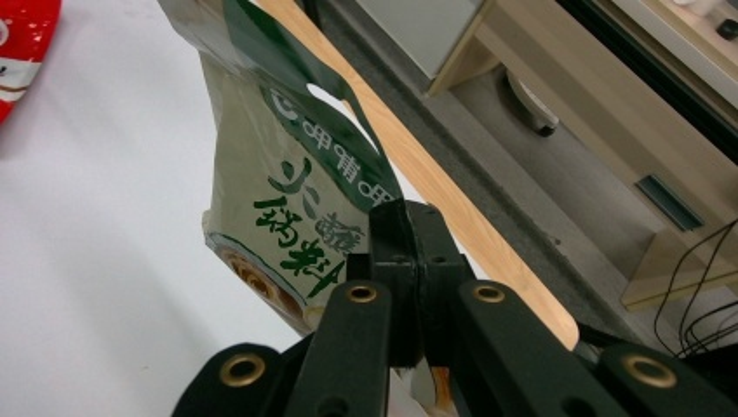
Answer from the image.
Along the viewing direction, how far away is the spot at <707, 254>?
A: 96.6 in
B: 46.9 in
B
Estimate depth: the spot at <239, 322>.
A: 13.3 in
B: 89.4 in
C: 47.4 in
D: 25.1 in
A
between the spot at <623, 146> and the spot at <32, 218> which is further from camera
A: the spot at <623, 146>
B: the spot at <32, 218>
A
